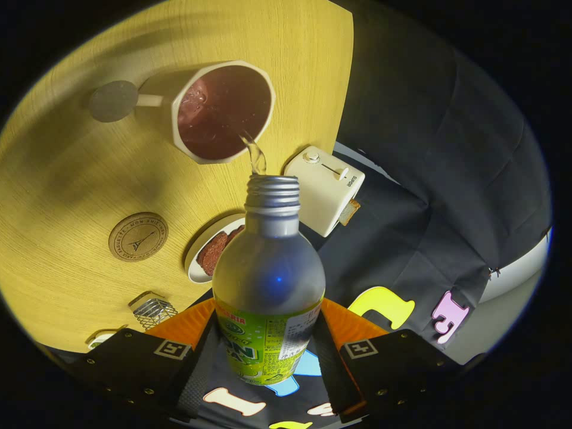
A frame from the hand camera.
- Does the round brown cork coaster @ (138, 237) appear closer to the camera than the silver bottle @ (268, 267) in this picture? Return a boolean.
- false
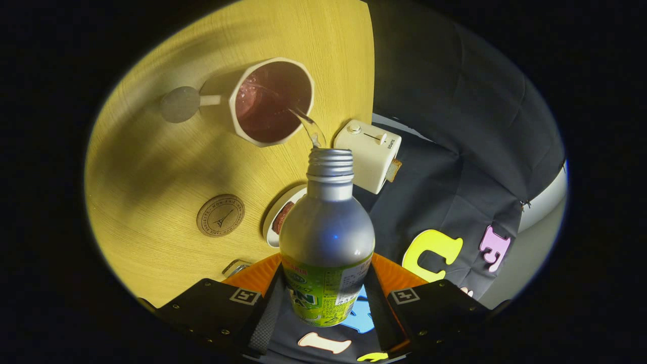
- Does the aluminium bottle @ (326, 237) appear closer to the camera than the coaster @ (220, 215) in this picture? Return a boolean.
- true
